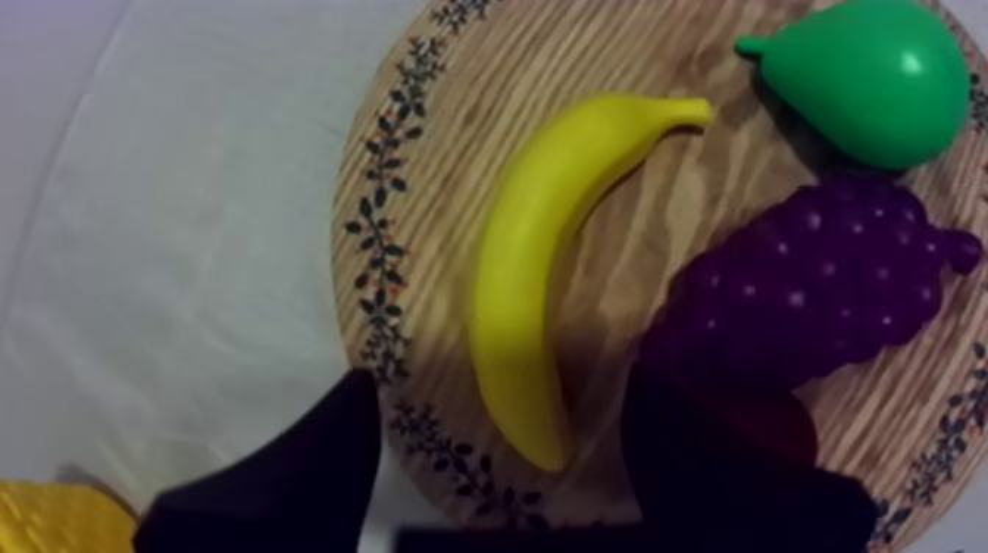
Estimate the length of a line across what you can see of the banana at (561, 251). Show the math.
Physical size ≈ 13.6 cm
Edges: (491, 417), (629, 94)
Size in the image = sqrt((629 - 491)^2 + (417 - 94)^2) = 351 px
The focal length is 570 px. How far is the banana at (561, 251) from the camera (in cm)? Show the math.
Distance = focal length * physical size / size in the image = 570 * 13.6 / 351 = 22.1 cm
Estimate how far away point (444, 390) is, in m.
0.235
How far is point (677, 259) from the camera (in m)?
0.224
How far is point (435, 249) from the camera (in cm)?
24.2
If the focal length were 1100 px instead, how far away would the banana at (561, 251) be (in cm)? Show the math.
Distance = focal length * physical size / size in the image = 1100 * 13.6 / 351 = 42.6 cm
